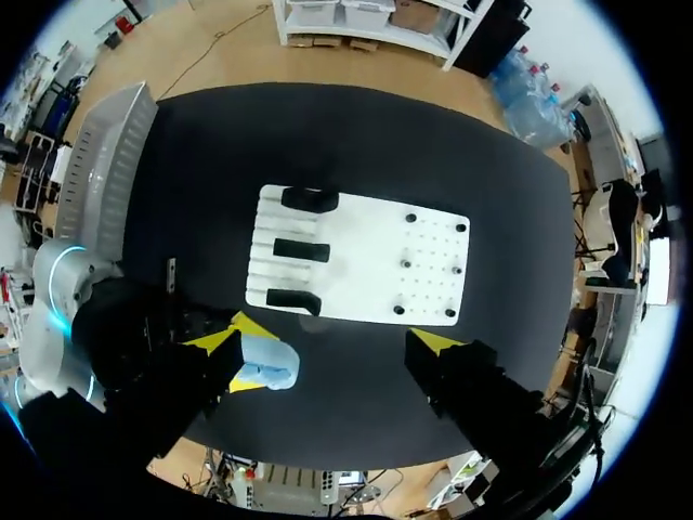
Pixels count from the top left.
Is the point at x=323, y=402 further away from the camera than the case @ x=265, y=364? Yes
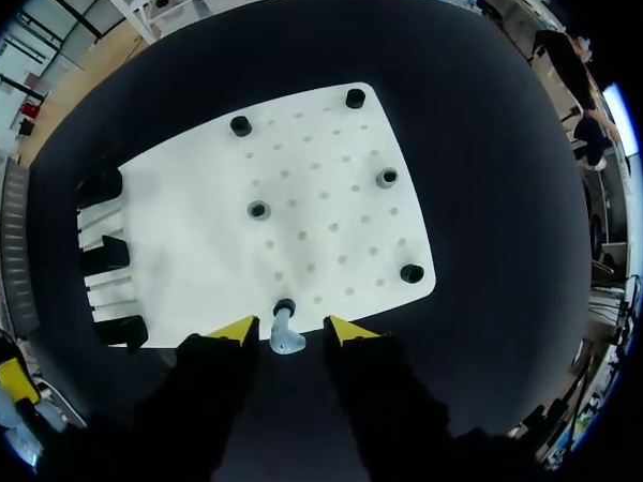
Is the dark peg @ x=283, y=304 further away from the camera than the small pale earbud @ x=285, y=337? Yes
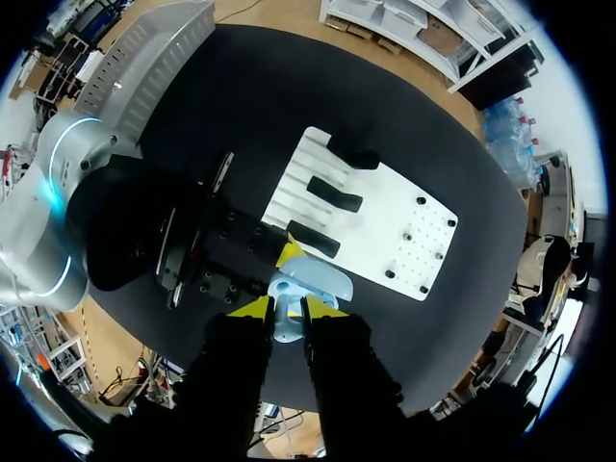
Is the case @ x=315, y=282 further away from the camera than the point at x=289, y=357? No
